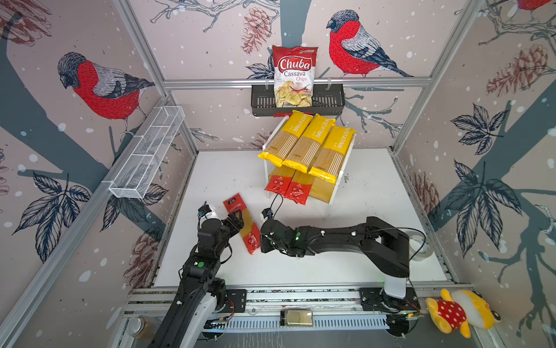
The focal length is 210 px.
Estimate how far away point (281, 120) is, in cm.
84.4
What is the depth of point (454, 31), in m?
0.798
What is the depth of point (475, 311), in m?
0.660
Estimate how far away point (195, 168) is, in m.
1.180
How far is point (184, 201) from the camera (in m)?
1.034
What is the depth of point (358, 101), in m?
1.048
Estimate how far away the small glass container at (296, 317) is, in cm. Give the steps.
Edges: (280, 317), (313, 317)
Physical size ≈ 10.6 cm
Size in pixels = 313 − 280 = 33 px
Distance = focal length × physical size / size in pixels = 210 × 10.6 / 33 = 67.5 cm
